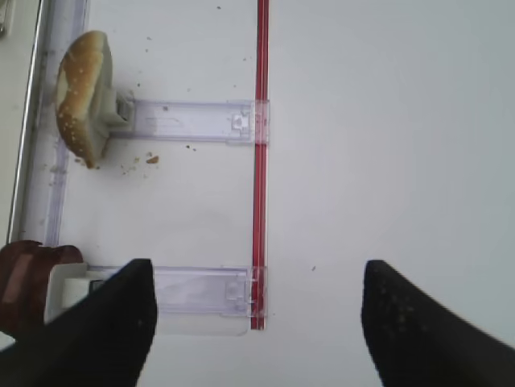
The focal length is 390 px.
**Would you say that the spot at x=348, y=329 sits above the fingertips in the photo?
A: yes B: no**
B

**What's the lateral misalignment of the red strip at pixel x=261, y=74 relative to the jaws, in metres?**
0.004 metres to the right.

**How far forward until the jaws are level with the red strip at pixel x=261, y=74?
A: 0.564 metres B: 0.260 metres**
B

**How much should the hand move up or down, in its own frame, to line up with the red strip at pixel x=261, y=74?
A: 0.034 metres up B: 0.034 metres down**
A

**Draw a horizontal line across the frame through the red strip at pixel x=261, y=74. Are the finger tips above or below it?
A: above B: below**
B

